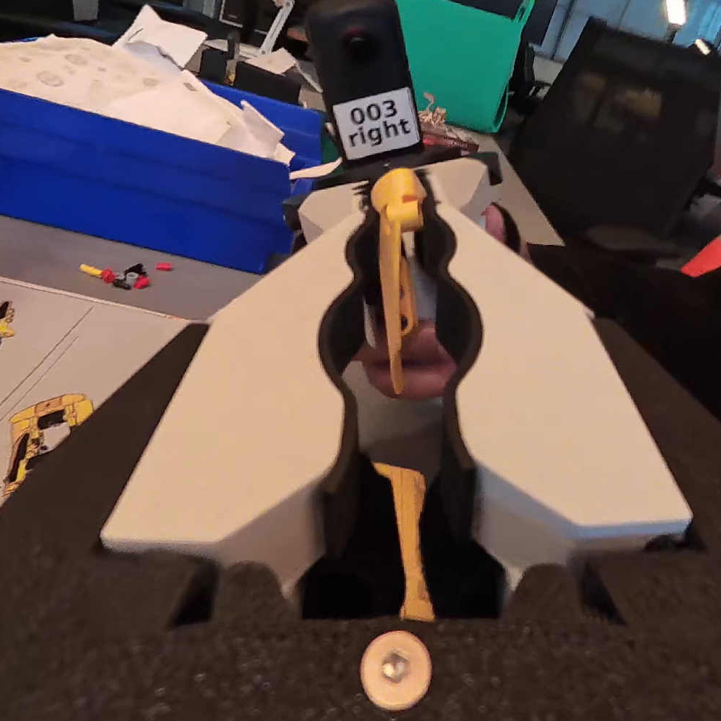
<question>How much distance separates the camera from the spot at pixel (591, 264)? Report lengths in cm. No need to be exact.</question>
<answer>37 centimeters</answer>
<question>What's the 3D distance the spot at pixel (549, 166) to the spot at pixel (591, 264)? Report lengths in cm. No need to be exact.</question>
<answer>102 centimeters</answer>
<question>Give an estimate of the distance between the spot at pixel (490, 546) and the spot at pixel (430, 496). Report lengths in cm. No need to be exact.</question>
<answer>24 centimeters</answer>
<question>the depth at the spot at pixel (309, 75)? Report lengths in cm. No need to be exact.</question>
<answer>139 centimeters</answer>
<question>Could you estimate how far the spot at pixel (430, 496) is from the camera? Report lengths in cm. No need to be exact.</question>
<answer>31 centimeters</answer>
